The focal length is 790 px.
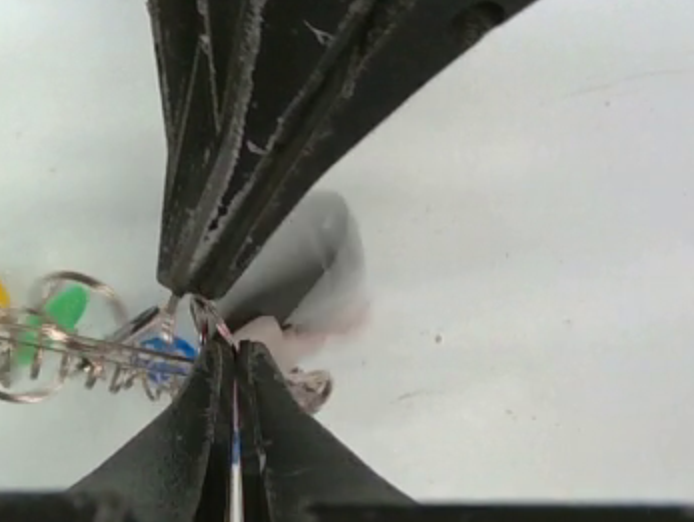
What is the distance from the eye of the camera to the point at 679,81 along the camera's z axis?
547 millimetres

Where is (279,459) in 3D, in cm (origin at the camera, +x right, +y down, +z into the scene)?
(-0.8, 2.2, 8.7)

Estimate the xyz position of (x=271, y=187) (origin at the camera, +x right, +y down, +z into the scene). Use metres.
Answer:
(-0.014, -0.014, 0.143)

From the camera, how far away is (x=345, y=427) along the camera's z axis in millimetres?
401

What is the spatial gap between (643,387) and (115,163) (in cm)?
33.3

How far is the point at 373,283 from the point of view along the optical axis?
1.388ft

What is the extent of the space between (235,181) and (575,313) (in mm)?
373

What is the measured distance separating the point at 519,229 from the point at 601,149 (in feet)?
0.280

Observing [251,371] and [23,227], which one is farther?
[23,227]

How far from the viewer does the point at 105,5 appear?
382 millimetres

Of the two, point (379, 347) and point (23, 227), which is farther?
point (379, 347)

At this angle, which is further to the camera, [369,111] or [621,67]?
[621,67]

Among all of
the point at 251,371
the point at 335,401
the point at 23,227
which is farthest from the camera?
the point at 335,401

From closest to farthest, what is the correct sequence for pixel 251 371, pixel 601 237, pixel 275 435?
pixel 275 435, pixel 251 371, pixel 601 237

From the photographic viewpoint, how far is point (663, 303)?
1.663ft

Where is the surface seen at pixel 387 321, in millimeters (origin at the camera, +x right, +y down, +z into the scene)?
(20, 32, 423)

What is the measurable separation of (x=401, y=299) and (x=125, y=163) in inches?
6.40

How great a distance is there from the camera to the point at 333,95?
5.17 inches

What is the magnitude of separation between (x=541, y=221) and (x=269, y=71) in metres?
0.374

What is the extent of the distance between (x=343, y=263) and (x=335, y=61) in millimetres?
292

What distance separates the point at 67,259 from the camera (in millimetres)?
355

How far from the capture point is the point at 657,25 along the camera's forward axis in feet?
1.798

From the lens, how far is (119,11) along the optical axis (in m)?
0.385
